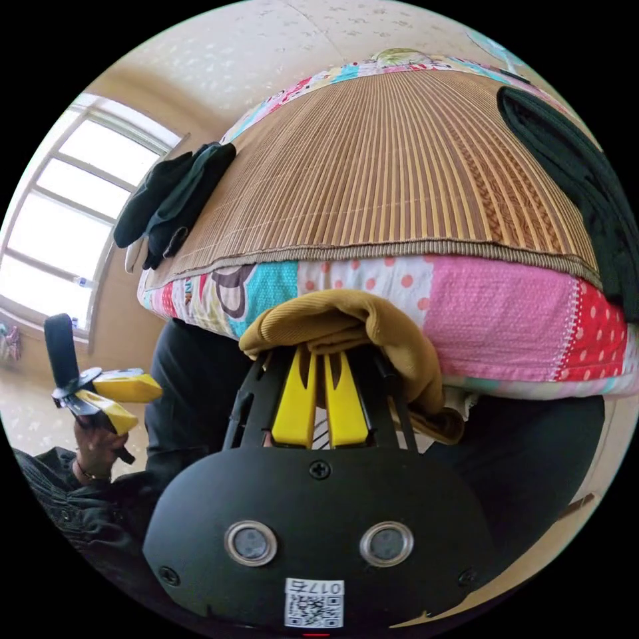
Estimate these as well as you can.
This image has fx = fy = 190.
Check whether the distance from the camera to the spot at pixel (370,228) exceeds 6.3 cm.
Yes
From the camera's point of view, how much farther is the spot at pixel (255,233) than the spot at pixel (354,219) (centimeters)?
~6.0 cm
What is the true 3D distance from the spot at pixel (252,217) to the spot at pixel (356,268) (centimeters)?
~17.9 cm
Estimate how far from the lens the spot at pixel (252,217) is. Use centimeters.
~21.6 cm
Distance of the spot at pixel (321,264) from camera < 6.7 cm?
No
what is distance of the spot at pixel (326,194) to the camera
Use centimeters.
~16.3 cm
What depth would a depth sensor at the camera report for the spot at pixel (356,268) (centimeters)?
~12.9 cm
